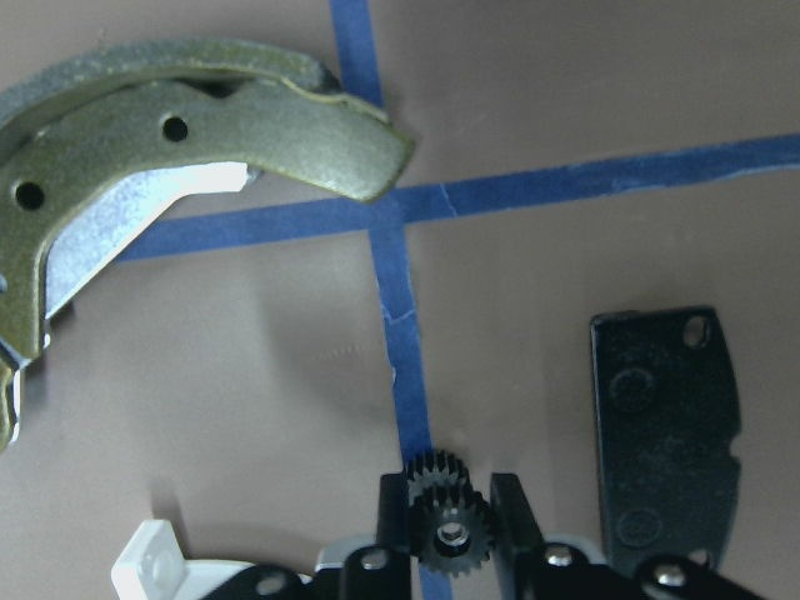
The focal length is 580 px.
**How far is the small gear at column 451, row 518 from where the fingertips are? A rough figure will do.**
1 cm

